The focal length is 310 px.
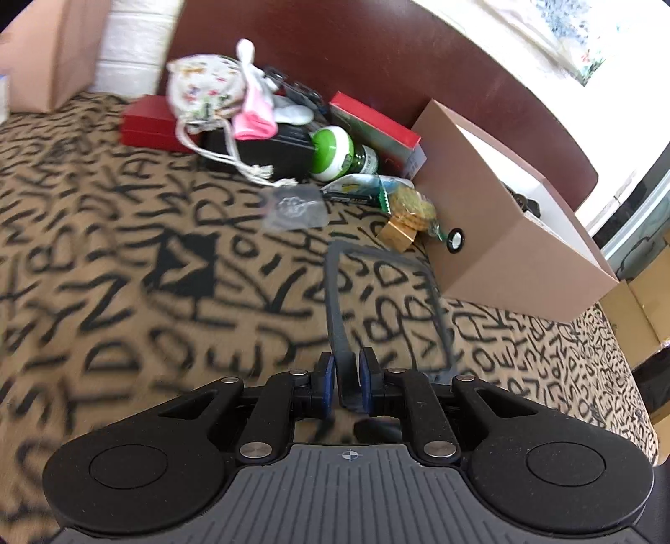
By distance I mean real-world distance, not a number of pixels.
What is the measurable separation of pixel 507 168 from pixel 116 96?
622 millimetres

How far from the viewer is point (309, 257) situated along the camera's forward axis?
24.4 centimetres

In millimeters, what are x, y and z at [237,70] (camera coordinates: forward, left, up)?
(226, 102, 197)

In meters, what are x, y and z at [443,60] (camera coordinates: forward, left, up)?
(0.344, -0.135, 0.318)

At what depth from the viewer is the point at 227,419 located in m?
0.076

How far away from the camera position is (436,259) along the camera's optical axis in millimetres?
322

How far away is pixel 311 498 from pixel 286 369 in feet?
0.432

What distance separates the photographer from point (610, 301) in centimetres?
103.2

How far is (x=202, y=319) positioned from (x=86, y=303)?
7.5 cm

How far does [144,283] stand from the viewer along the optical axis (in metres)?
0.162

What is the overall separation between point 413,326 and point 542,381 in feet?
0.631

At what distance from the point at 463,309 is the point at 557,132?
0.446m

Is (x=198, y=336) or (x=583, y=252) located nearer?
(x=198, y=336)

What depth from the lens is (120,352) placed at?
13.0 cm

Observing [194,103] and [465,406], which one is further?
[194,103]

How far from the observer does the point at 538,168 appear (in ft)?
1.661

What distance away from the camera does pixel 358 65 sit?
34.3 cm

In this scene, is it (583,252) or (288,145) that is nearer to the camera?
(288,145)

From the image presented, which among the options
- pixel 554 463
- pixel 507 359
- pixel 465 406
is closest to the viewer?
pixel 554 463

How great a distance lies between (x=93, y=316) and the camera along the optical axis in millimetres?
131

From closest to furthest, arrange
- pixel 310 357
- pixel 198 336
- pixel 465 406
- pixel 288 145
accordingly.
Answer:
1. pixel 465 406
2. pixel 198 336
3. pixel 310 357
4. pixel 288 145

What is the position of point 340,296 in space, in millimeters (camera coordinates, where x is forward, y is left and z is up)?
(234, 6, -9)

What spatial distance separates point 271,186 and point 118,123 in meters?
0.198
